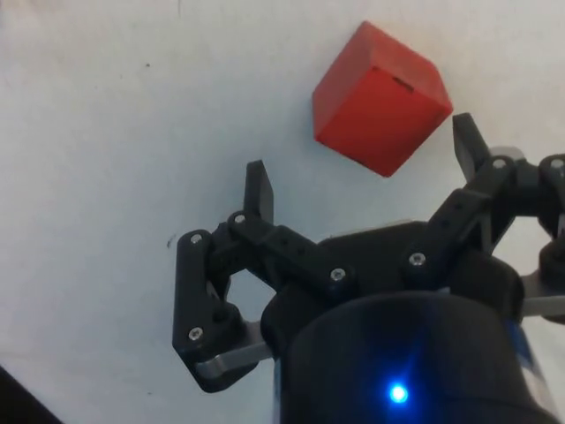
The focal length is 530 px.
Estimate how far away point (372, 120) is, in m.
0.260
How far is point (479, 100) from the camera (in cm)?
30.8
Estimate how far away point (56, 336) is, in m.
0.473
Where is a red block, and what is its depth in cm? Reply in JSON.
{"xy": [382, 98], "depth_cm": 25.2}
